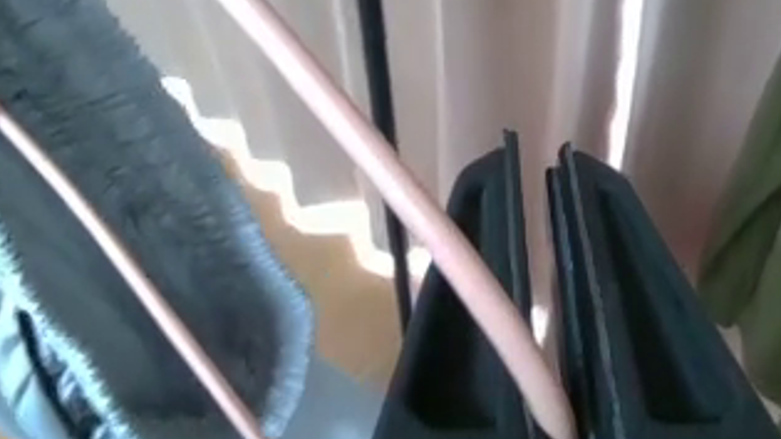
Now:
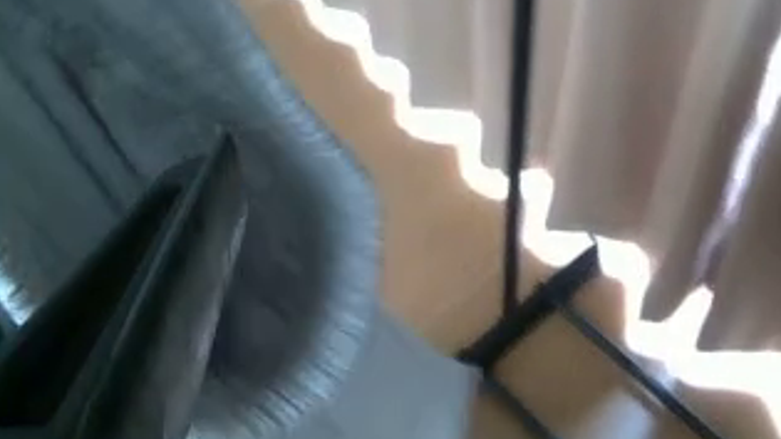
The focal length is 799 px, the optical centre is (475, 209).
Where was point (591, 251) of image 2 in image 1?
hidden
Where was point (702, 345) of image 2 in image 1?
hidden
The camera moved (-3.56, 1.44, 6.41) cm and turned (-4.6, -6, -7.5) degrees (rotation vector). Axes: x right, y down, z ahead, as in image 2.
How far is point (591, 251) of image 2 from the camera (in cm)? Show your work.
Same point in image 1: hidden, so can't triangulate
Depth by eye ≈ 116.7 cm
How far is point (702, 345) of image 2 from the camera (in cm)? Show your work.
Same point in image 1: hidden, so can't triangulate
Depth by eye ≈ 106.1 cm
